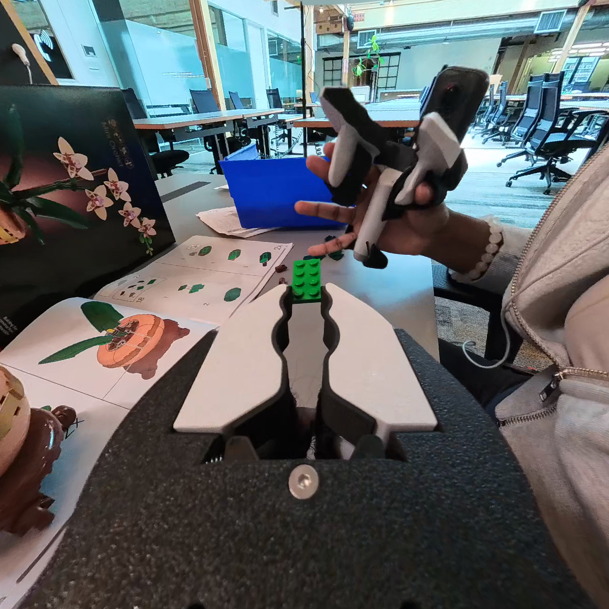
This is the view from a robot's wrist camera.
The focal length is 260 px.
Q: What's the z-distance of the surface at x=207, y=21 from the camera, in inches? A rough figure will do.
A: 135 in from the camera.
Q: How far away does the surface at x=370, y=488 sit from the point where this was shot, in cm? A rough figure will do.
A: 5 cm from the camera.
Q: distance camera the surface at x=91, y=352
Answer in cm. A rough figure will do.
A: The depth is 22 cm.
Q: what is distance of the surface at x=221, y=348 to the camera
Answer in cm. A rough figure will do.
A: Close to 9 cm.
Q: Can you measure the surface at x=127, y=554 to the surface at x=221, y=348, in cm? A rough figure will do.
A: It's about 5 cm.
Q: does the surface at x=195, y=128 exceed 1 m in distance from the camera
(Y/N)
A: Y
